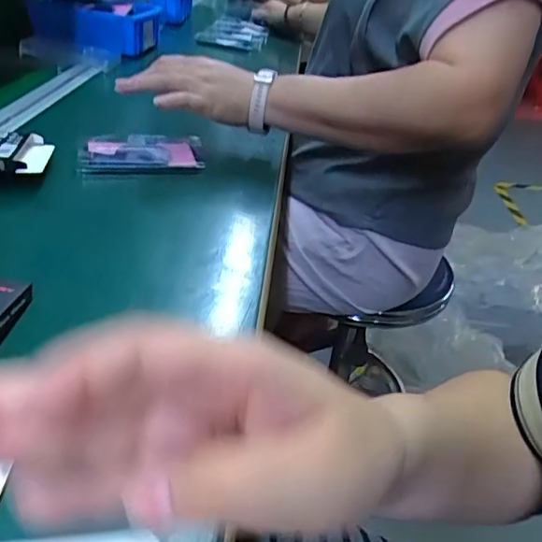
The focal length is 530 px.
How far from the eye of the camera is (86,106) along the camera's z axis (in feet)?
2.578

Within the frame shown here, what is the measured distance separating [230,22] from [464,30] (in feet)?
2.668

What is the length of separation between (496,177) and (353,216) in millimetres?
2134

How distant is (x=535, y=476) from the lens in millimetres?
305

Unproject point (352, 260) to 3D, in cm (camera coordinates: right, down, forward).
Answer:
(11.2, -1.5, 72.1)

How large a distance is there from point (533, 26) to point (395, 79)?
13.4 centimetres

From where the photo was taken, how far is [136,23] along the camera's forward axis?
89.8cm

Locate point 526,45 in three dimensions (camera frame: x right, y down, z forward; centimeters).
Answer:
(25.3, -22.4, 52.4)

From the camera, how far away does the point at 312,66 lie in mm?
810

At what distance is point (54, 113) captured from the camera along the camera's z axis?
2.565 feet

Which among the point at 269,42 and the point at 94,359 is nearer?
the point at 94,359

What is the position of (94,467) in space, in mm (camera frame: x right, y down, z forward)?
(-57, 64, 171)

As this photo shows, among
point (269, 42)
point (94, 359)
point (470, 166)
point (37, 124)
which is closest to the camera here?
point (94, 359)

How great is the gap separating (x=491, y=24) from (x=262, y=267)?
331 mm

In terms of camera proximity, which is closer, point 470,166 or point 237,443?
point 237,443

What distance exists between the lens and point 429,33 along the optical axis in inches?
20.94

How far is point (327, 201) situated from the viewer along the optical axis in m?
0.706

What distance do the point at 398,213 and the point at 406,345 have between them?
1.567ft

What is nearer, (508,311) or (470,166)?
(470,166)

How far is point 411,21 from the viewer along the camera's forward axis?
0.556 m

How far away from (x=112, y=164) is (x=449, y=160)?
0.386 metres

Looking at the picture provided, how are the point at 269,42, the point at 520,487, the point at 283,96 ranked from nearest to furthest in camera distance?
the point at 520,487 < the point at 283,96 < the point at 269,42

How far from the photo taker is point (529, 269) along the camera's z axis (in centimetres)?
138.5
